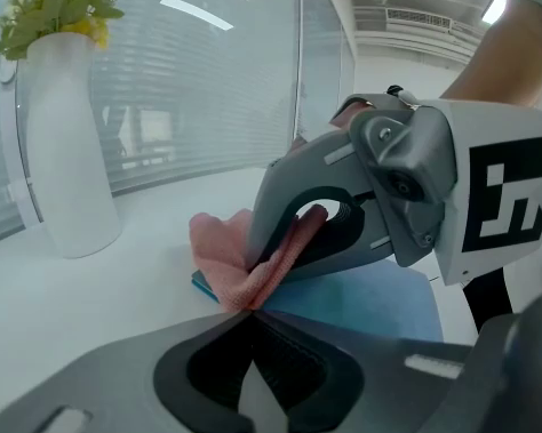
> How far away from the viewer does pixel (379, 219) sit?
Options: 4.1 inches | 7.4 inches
4.1 inches
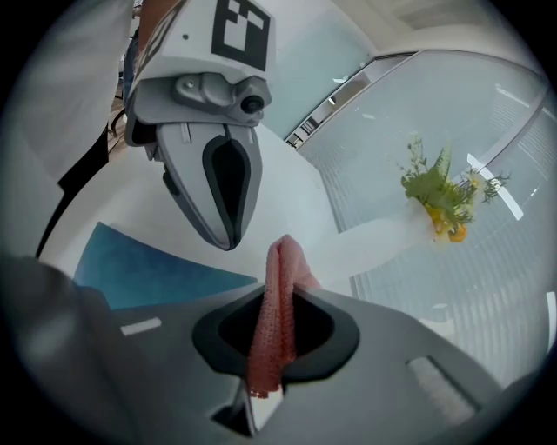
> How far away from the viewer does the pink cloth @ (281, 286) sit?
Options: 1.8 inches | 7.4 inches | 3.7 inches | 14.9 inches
3.7 inches
